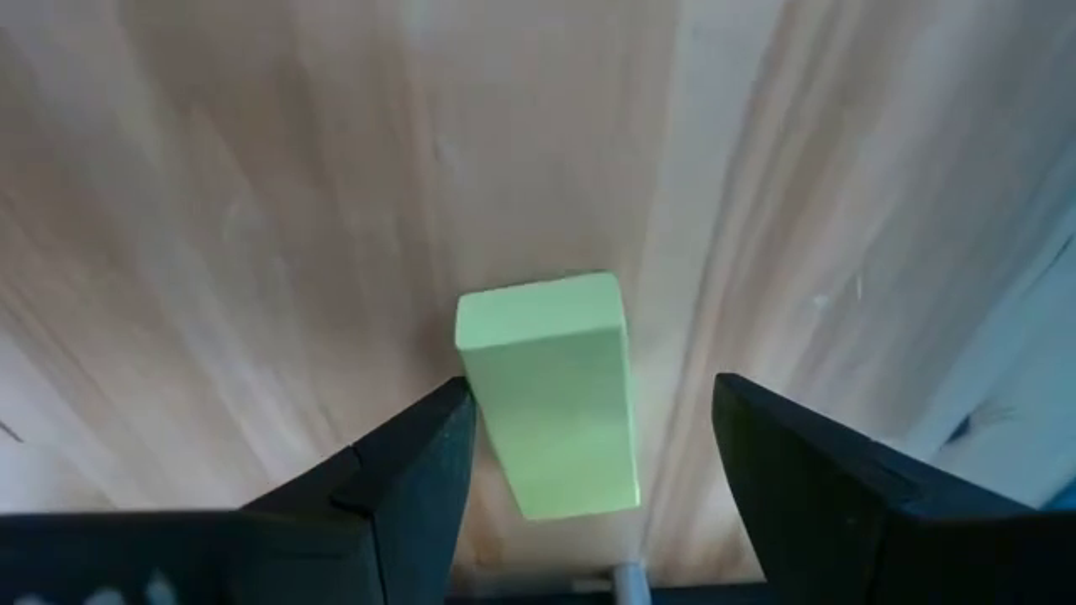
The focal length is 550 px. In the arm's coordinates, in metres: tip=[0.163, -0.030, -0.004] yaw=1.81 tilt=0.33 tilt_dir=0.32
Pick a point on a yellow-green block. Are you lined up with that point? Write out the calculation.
Yellow-green block: pixel (550, 395)
Spot straight below the gripper: (602, 396)
Offset right in the picture ≈ -0.010 m
Offset up in the picture ≈ 0.005 m
Picture right, in the arm's axes = (cos(yaw), sin(yaw)) = (cos(1.81), sin(1.81)) = (-0.237, 0.972)
Picture up, in the arm's axes = (-sin(yaw), cos(yaw)) = (-0.972, -0.237)
Move = offset right · picture right + offset up · picture up = -0.010 · (-0.237, 0.972) + 0.005 · (-0.972, -0.237) = (-0.002, -0.011) m
Goal = tip + move = (0.163, -0.030) + (-0.002, -0.011) = (0.161, -0.041) m
Distance to move = √((-0.002)² + (-0.011)²) = 0.011 m
Lined up (within 0.02 m)? 0.011 < 0.02, so yes
